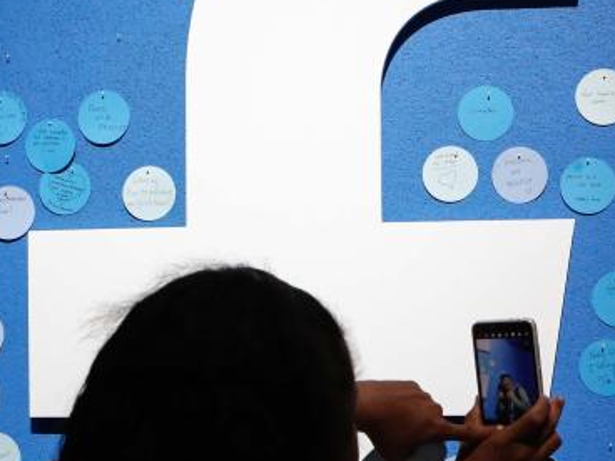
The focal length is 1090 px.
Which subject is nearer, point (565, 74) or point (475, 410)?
point (475, 410)

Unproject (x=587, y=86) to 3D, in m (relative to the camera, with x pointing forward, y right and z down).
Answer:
(1.93, 0.50, -0.26)

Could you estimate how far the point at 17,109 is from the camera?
2236 millimetres

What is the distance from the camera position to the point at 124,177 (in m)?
2.15

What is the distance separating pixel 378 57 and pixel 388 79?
0.19ft

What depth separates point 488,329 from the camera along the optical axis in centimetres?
148

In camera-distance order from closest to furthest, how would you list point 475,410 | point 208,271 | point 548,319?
point 208,271, point 475,410, point 548,319

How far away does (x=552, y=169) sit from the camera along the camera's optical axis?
6.32ft

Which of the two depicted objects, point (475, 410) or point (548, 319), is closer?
point (475, 410)

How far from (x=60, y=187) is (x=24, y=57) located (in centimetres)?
26

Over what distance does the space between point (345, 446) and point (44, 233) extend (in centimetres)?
141

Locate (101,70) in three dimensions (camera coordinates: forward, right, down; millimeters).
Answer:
(2189, -377, -294)

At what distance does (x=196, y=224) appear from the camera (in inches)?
81.2

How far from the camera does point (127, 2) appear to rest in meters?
2.19

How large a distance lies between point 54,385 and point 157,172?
17.4 inches

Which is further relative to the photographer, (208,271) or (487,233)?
(487,233)

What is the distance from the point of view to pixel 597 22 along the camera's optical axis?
76.3 inches

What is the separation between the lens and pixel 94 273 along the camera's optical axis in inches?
83.1

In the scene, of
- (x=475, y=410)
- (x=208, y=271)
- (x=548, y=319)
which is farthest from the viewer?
(x=548, y=319)

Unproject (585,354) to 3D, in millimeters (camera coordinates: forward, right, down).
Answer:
(1875, 491, 218)

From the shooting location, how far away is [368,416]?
3.97 feet

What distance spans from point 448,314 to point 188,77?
0.65 metres

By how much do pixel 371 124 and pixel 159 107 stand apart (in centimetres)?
42
